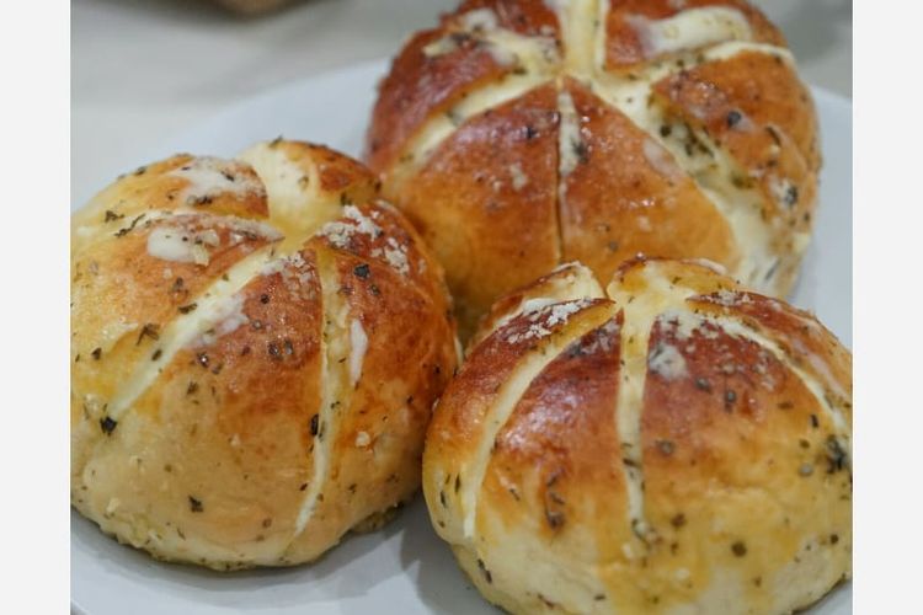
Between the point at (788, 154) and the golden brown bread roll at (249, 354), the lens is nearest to the golden brown bread roll at (249, 354).
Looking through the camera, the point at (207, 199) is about forty-one centimetres away.
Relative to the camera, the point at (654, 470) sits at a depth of thirty-five centimetres.
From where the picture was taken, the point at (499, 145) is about forty-three centimetres away.
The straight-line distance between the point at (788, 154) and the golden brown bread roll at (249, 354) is sixteen centimetres.
